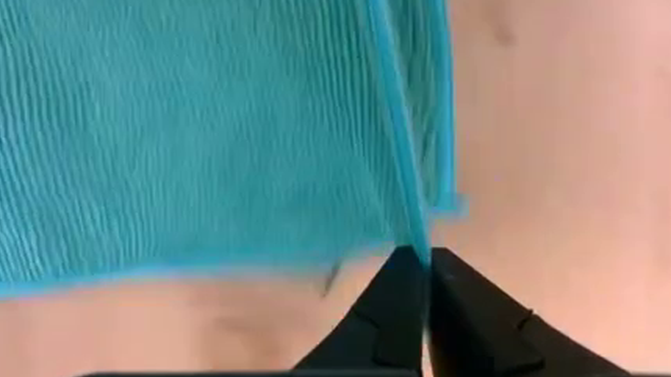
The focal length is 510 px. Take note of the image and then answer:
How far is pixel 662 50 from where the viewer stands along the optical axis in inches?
5.82

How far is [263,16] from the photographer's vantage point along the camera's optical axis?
14.0cm

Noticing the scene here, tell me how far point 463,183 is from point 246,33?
2.98 inches

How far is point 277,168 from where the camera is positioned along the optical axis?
0.146m

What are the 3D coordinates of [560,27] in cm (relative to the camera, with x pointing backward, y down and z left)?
(-14.5, -4.8, -6.7)

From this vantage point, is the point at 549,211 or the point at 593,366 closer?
the point at 593,366

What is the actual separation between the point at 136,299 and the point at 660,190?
0.165 metres

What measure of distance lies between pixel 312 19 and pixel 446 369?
0.100 m

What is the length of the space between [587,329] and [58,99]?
6.82 inches

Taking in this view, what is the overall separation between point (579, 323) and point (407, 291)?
0.106m

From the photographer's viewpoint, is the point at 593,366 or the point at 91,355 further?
the point at 91,355

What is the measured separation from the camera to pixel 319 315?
154mm

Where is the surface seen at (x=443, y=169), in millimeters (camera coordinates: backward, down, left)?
(-150, -6, -32)

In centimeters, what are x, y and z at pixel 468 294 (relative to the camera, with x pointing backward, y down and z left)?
(-8.2, 1.8, -2.2)

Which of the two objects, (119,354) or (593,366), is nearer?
(593,366)

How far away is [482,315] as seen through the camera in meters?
0.073

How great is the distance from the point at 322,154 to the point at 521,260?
0.232 ft

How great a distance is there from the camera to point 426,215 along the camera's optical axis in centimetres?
15.0

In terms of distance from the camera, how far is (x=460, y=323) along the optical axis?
0.072m

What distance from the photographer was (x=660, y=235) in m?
0.157

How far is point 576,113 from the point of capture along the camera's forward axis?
149mm
